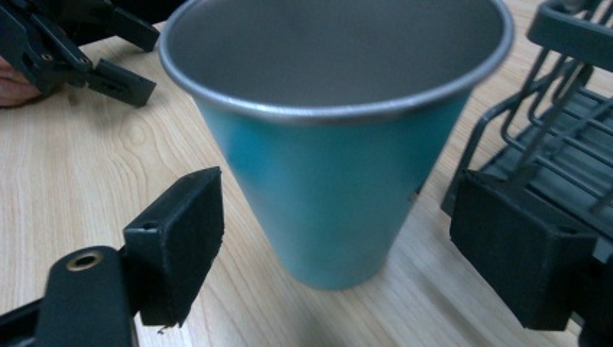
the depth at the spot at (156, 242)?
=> 2.5 inches.
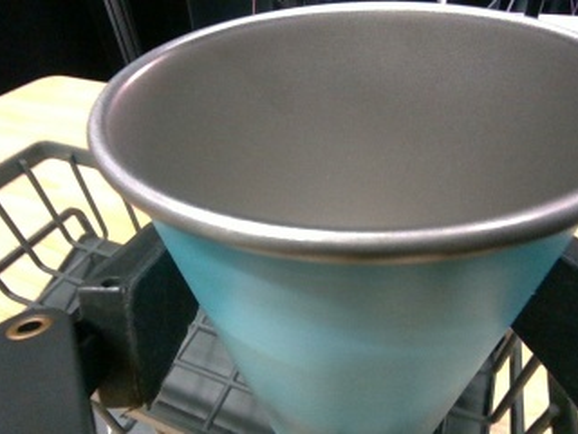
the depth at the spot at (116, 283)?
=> 2.7 inches.
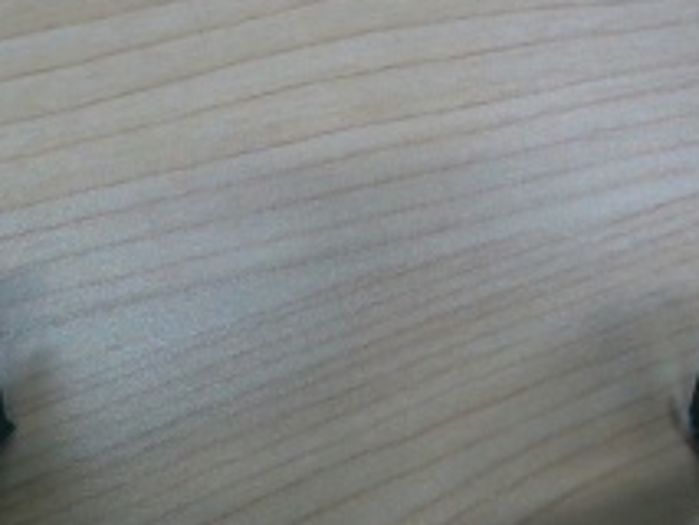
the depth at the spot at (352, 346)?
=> 5.1 inches.
